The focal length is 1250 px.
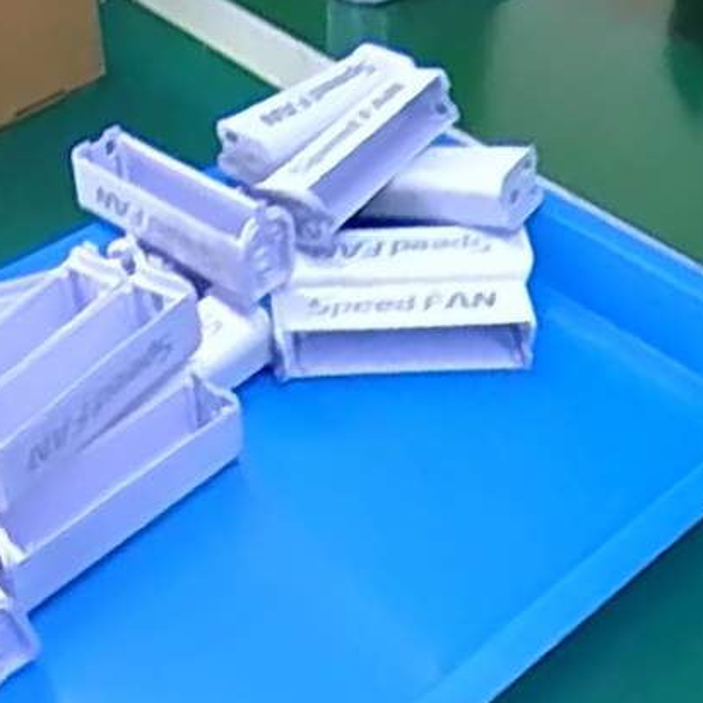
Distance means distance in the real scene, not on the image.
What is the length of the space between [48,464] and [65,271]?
8.3cm

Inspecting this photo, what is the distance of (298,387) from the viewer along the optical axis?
1.611ft

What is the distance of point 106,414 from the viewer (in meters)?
0.43

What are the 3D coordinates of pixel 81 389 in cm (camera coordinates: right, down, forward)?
(-9.0, 1.3, 41.0)

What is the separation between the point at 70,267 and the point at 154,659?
14.3 centimetres

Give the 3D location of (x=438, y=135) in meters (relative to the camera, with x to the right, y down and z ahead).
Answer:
(0.039, -0.097, 0.563)

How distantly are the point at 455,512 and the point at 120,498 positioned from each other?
0.13 m

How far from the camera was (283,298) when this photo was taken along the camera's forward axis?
49.2cm

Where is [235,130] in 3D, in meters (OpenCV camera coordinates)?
(-0.050, -0.095, 0.530)

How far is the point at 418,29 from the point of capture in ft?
2.77

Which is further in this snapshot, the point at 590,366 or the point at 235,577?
the point at 590,366

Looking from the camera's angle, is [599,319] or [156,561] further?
[599,319]

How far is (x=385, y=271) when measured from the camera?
51.1 centimetres

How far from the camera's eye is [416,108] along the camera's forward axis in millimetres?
552

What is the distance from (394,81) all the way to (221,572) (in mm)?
238

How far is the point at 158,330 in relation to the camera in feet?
1.43

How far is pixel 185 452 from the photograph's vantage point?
0.43 metres

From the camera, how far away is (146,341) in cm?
43.3

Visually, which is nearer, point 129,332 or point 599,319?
point 129,332

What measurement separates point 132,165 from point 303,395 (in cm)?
12.2

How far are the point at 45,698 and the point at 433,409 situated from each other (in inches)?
7.09
